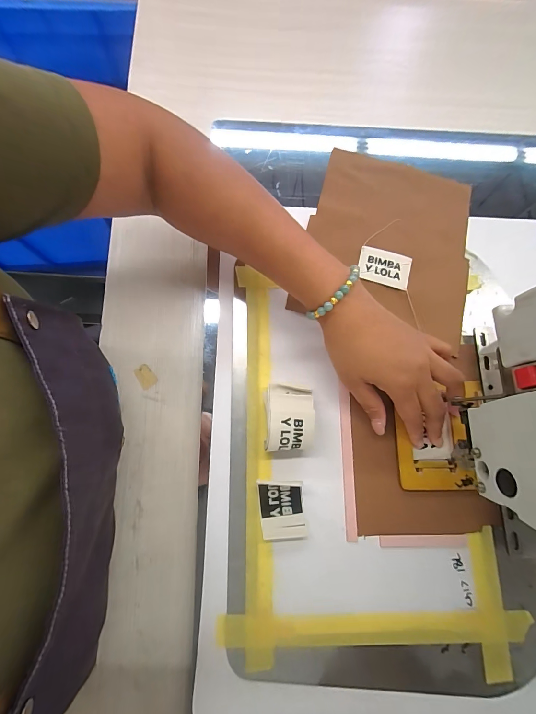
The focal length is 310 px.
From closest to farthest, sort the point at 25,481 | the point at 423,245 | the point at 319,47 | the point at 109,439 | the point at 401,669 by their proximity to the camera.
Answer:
the point at 25,481 → the point at 109,439 → the point at 401,669 → the point at 423,245 → the point at 319,47

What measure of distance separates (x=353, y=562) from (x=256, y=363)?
207 millimetres

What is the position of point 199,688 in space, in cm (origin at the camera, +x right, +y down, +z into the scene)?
(-5.7, 27.7, 26.1)

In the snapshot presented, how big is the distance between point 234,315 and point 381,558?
282mm

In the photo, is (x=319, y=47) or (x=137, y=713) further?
(x=319, y=47)

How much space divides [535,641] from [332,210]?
0.467 meters

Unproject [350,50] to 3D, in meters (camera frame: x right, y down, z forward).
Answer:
(0.120, -0.447, 0.454)

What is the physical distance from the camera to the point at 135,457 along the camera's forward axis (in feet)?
1.043

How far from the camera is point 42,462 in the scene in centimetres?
19.0

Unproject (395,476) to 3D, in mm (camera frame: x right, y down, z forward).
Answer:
(125, 117, 304)

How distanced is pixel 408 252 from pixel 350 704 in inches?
17.12

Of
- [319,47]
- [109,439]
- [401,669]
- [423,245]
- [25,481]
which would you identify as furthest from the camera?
[319,47]

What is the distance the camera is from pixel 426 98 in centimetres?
45.0

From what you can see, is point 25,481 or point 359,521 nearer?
point 25,481

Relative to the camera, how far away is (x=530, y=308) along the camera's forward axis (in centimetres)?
18.9

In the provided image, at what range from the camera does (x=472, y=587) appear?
0.289 metres

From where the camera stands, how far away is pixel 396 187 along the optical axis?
0.376 meters

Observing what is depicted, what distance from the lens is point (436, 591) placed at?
0.288 metres

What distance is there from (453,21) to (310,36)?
0.232 metres

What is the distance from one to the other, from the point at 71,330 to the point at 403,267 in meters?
0.332

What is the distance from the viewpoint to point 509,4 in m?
0.485

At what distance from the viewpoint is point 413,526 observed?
0.975ft

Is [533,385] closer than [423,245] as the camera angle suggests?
Yes
